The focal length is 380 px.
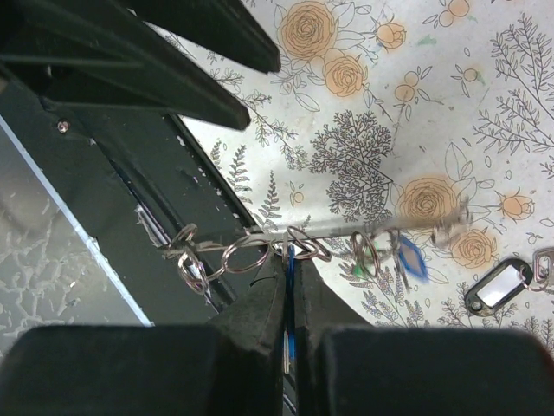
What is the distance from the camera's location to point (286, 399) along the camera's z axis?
0.364ft

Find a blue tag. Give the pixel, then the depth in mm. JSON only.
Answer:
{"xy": [411, 261], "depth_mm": 261}

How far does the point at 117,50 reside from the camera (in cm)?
11.2

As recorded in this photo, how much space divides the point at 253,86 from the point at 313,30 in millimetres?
57

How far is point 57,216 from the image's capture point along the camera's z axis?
1.094 feet

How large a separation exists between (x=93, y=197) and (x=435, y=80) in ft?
0.921

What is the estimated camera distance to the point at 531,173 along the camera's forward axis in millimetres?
234

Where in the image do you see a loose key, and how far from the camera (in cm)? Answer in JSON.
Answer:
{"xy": [552, 263], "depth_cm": 23.5}

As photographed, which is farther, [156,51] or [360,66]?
[360,66]

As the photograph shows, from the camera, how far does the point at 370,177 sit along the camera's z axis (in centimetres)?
26.1

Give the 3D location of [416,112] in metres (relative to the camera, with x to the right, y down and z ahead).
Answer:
(0.094, -0.064, 0.248)

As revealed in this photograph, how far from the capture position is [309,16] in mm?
259

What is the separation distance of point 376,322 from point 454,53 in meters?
0.193

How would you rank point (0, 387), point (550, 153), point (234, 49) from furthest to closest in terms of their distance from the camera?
point (550, 153), point (234, 49), point (0, 387)

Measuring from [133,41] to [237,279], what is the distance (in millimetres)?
217

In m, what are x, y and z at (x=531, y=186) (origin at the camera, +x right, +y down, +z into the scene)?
(0.166, -0.014, 0.235)

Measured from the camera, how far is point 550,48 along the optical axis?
22.3 centimetres

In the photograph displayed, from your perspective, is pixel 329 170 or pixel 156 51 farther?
pixel 329 170

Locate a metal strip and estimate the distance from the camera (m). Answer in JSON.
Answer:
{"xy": [330, 233], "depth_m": 0.272}

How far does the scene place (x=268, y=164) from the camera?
0.918ft
